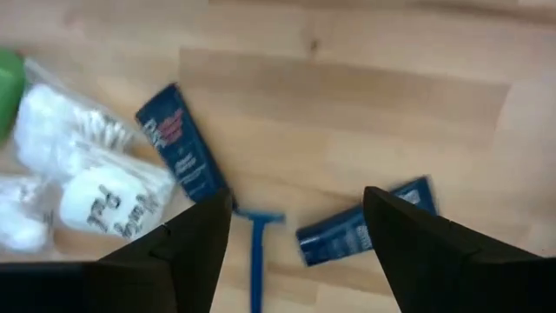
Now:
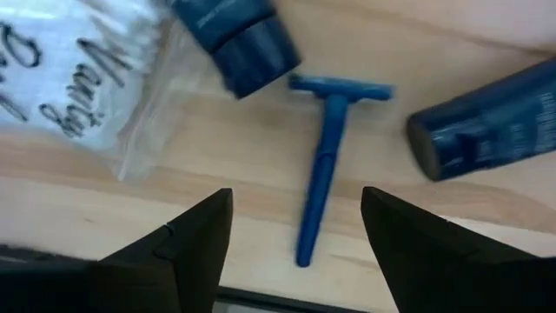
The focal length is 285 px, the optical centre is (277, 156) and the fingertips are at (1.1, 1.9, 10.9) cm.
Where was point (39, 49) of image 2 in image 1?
[119, 200]
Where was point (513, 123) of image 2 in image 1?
[333, 238]
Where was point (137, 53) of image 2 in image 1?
[162, 198]
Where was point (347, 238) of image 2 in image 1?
[279, 299]
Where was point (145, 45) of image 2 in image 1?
[166, 194]
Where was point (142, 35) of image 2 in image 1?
[165, 190]
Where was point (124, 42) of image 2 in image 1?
[157, 194]
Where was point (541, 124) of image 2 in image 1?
[347, 239]
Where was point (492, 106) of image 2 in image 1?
[324, 230]
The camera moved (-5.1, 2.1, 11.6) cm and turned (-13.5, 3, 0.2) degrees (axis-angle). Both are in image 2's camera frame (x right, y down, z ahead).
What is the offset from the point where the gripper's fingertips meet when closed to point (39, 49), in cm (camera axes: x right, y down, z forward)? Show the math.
Match in image 1: (119, 200)
Lens distortion: small
Without the rotation = (119, 200) rotated by (13.5, -3, -0.2) degrees = (100, 133)
Shift in y = 133 − 49 = 84 px
Pixels from centre = 133 − 156 = -23 px
Depth = (focal length × move down − pixels from centre × move ahead) / shift = (285 × 2.1 − (-23) × 11.6) / 84 = (598.5 − (-266.8)) / 84 = 865.3 / 84 = 10.3 cm
Right of the camera = (x − centre x) × depth / focal length = (39 − 277) × 10.3 / 285 = -8.6 cm
Down from the camera = (y − centre y) × depth / focal length = (49 − 156) × 10.3 / 285 = -3.9 cm
From the fingertips = (right, down, depth) − fingertips = (-8.6, -3.9, 10.3) − (1.1, 1.9, 10.9) = (-9.7, -5.8, -0.6) cm
Between the fingers? no
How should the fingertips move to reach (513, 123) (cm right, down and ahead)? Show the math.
Match in image 1: (333, 238)
Lens distortion: small
Without the rotation = (333, 238) rotated by (13.5, -3, -0.2) degrees = (316, 168)
Shift in x = 316 − 513 = -197 px
Pixels from centre = 316 − 277 = 39 px
Depth = (focal length × move right − pixels from centre × move ahead) / shift = (285 × (-5.1) − 39 × 11.6) / (-197) = (-1453.5 − 452.4) / (-197) = -1905.9 / (-197) = 9.7 cm
Right of the camera = (x − centre x) × depth / focal length = (513 − 277) × 9.7 / 285 = 8.0 cm
Down from the camera = (y − centre y) × depth / focal length = (123 − 156) × 9.7 / 285 = -1.1 cm
From the fingertips = (right, down, depth) − fingertips = (8.0, -1.1, 9.7) − (1.1, 1.9, 10.9) = (6.9, -3.0, -1.2) cm
Between the fingers? no
